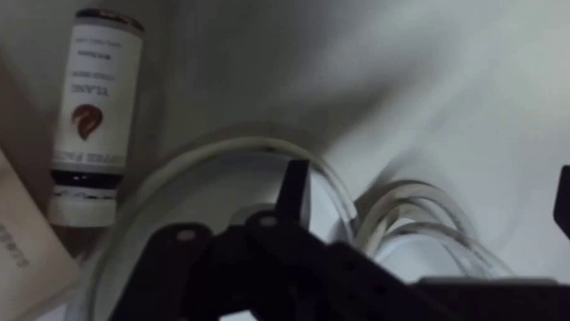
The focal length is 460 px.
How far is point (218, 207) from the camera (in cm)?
20.8
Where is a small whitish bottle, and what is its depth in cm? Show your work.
Position in the image: (95, 119)
Endpoints: (78, 226), (111, 11)
Size in the image = √((111 - 78)² + (226 - 11)²) = 218 px
True size ≈ 7.8 cm
Depth = focal length · true size / size in the image = 460 · 7.8 / 218 = 16.5 cm
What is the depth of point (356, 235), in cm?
24.1
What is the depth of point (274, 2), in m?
0.231
